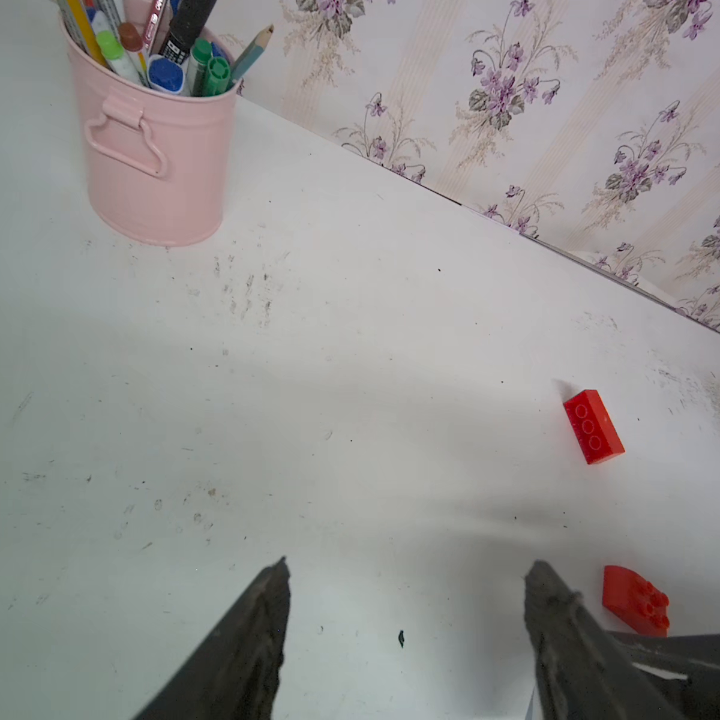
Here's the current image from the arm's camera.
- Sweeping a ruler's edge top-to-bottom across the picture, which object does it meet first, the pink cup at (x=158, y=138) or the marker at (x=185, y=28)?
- The marker.
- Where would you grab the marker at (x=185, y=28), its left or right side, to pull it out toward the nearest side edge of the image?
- Left.
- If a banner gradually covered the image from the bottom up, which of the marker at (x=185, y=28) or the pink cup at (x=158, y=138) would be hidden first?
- The pink cup.
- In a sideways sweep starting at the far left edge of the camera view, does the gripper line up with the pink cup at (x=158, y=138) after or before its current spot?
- Before.
